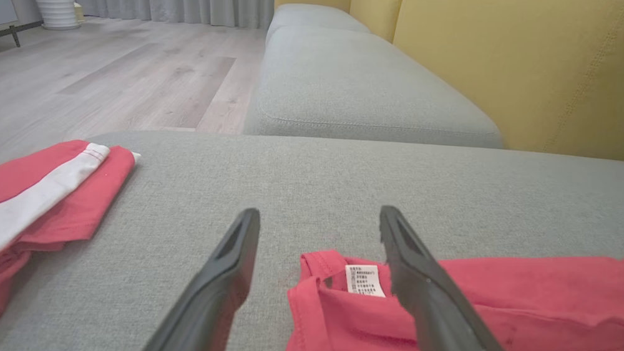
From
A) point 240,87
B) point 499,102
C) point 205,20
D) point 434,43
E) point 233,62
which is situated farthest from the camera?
point 205,20

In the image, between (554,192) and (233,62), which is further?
(233,62)

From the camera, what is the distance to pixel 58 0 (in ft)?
8.412

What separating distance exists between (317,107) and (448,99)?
0.328 meters

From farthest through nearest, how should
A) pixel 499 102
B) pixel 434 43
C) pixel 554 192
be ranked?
pixel 434 43
pixel 499 102
pixel 554 192

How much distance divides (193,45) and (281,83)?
2199 millimetres

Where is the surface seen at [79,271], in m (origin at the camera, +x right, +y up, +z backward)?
(-0.172, -0.071, -0.220)

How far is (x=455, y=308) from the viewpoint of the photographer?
0.064 metres

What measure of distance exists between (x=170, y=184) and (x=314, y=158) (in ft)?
0.558

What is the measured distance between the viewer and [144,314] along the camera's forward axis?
0.195 m

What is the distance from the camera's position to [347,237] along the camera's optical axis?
10.35 inches

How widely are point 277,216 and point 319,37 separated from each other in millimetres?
1086

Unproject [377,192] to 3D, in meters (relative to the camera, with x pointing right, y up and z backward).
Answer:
(0.070, -0.019, -0.324)

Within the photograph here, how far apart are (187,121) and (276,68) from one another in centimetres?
65.6

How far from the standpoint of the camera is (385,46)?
1225 mm

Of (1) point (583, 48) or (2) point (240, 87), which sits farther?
(2) point (240, 87)

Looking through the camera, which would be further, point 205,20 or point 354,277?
point 205,20

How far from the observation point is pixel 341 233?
26.6cm

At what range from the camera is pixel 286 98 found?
646mm

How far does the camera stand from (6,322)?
185 mm

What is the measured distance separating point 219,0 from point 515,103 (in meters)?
3.499

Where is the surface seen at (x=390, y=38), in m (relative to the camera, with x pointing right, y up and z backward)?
(0.405, 0.704, -1.580)

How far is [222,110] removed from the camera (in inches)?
57.80
